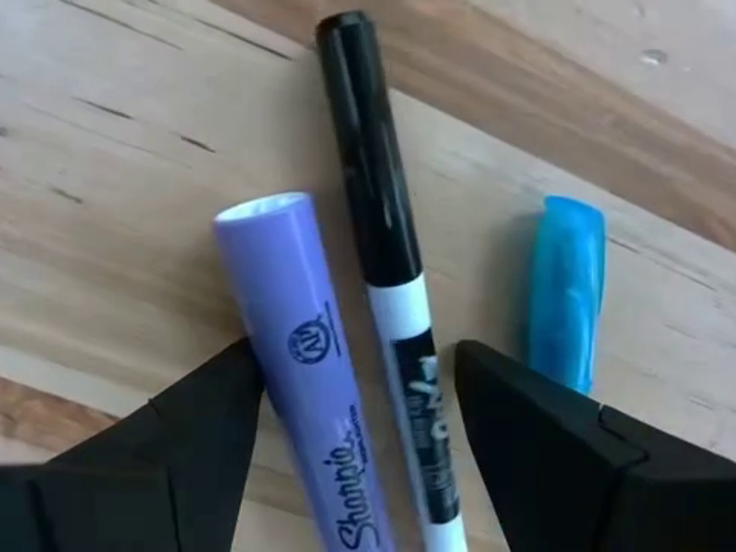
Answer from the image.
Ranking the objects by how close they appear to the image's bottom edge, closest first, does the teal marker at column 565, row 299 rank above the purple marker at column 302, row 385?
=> no
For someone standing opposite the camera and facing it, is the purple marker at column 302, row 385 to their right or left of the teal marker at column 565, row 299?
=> right
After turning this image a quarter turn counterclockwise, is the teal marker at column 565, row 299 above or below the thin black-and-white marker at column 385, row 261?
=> above
